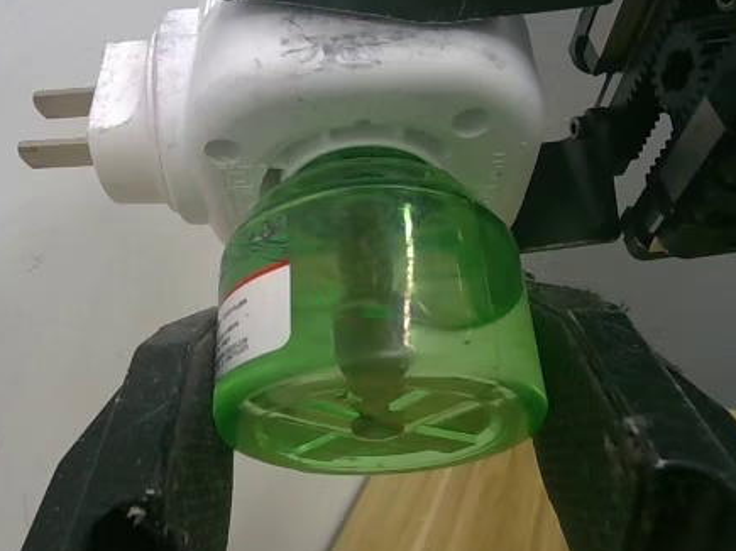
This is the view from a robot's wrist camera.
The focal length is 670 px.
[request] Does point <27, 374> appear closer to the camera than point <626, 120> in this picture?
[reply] nope
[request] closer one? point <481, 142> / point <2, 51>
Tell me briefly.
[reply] Closer: point <481, 142>
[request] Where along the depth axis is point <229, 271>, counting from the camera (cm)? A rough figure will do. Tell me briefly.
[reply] Estimated at 8 centimetres.
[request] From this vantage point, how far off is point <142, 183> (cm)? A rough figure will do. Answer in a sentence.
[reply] The depth is 10 centimetres.
